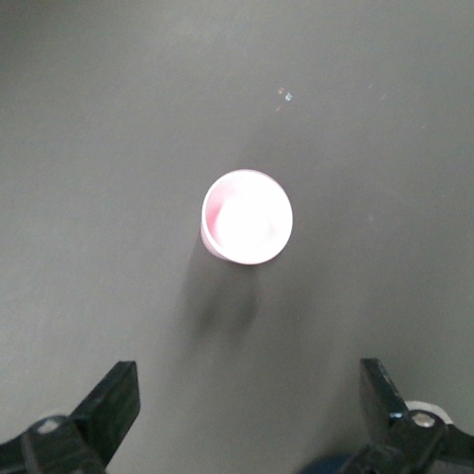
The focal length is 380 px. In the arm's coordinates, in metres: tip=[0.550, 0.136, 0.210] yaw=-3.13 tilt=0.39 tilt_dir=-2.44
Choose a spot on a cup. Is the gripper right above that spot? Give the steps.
Cup: at (244, 232)
Spot straight below the gripper: (198, 340)
Gap right in the picture ≈ 0.038 m
Gap up in the picture ≈ 0.100 m
Picture right, in the arm's axes = (cos(yaw), sin(yaw)) = (cos(-3.13), sin(-3.13)) = (-1.000, -0.012)
Picture up, in the arm's axes = (-sin(yaw), cos(yaw)) = (0.012, -1.000)
Move = gap right * picture right + gap up * picture up = 0.038 * (-1.000, -0.012) + 0.100 * (0.012, -1.000) = (-0.037, -0.100) m
Target = tip + move = (0.550, 0.136) + (-0.037, -0.100) = (0.513, 0.036) m
Length of the move = sqrt((-0.037)^2 + (-0.100)^2) = 0.107 m
Lined up (within 0.02 m)? 0.107 >= 0.02, so no
